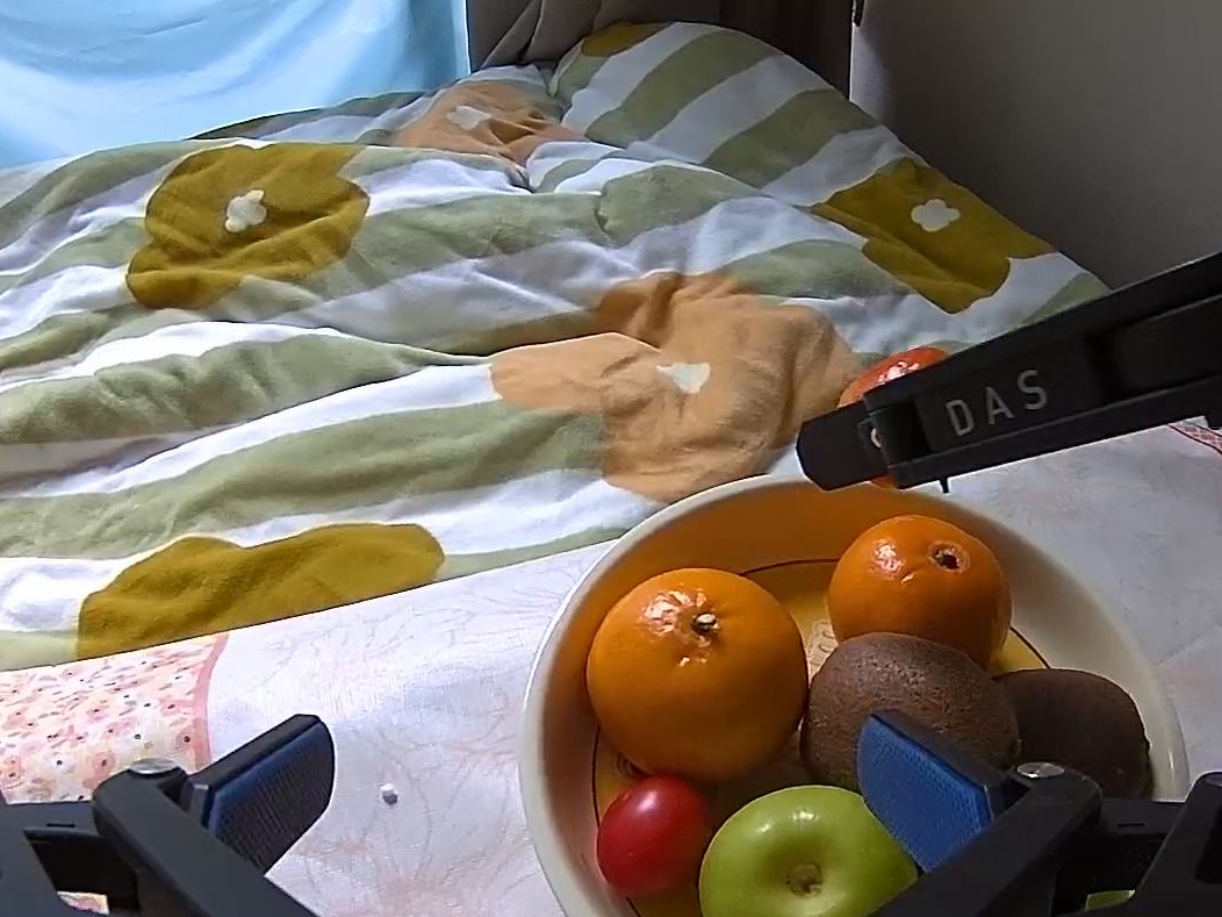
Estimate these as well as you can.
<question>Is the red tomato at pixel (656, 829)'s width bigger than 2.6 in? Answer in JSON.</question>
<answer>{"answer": false}</answer>
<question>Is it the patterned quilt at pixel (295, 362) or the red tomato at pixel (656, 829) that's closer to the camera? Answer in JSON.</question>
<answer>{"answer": "red tomato"}</answer>
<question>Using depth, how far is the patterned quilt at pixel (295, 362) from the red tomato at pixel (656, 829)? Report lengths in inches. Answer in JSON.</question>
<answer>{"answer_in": 22.6}</answer>
